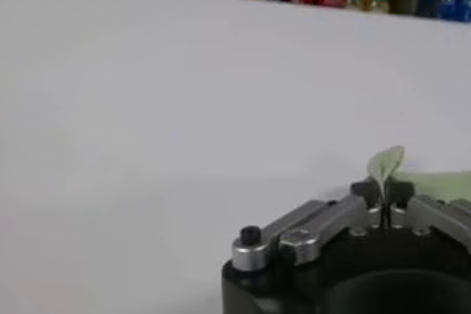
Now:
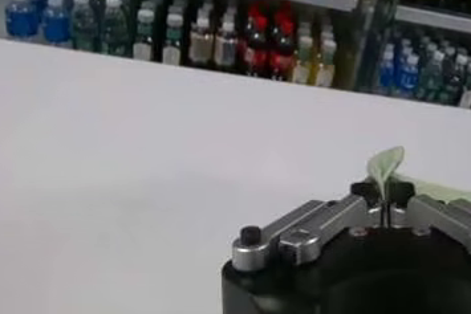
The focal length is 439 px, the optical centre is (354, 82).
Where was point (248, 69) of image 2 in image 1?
hidden
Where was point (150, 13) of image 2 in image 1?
out of view
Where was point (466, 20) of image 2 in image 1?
out of view
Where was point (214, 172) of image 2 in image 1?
[248, 130]
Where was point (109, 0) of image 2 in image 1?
out of view
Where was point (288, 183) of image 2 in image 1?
[349, 142]
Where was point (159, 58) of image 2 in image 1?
hidden
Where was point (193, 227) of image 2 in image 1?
[218, 209]
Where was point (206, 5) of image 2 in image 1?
out of view
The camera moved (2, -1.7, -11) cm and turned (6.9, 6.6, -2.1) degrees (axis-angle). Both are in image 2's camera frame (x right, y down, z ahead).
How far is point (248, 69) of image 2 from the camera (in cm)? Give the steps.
In image 1: hidden, so can't triangulate
Estimated depth ≈ 126.4 cm
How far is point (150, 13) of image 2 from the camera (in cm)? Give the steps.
In image 1: out of view, so can't triangulate
Estimated depth ≈ 115.2 cm
